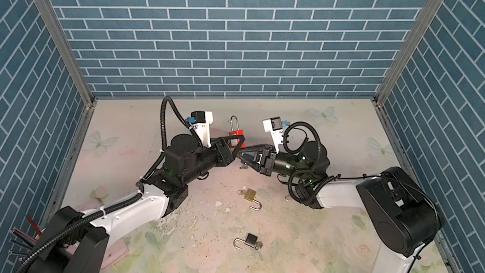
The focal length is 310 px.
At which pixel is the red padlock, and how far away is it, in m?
(238, 133), 0.794 m
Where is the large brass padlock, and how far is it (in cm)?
(250, 193), 96.1 cm
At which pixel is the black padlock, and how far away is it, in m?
(252, 240), 0.868 m
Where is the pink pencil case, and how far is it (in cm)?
(119, 249), 82.9 cm
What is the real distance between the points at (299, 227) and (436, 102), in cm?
57.7
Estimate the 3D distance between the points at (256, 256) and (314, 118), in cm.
57.5
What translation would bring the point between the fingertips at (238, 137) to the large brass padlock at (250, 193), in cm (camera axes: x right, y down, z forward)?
4.5, 18.1, 14.5
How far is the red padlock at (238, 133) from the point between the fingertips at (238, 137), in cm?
2.5
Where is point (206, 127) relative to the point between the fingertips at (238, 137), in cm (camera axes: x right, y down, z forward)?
-7.9, -2.6, -7.0
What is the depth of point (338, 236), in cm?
88.9
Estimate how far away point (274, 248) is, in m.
0.86
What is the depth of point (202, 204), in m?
0.95
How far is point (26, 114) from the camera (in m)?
0.88
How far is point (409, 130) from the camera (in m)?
1.10
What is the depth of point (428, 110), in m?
0.99
